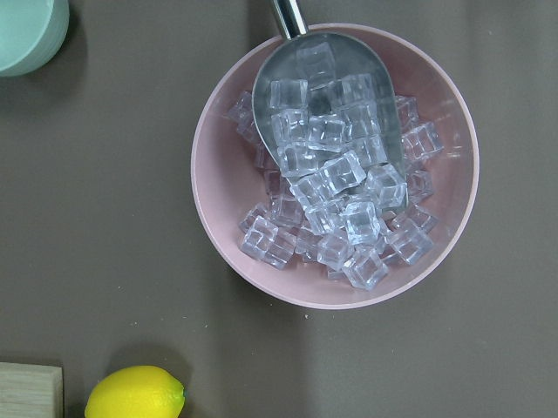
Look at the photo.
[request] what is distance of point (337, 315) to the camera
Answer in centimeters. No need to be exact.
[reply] 38 centimeters.
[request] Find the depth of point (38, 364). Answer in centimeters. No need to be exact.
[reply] Its depth is about 42 centimeters.
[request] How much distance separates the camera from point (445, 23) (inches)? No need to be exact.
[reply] Estimated at 14 inches.
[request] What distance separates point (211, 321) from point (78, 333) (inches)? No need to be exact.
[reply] That's roughly 6 inches.
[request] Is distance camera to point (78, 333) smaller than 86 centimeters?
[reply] Yes
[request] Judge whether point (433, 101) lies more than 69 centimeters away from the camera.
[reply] No
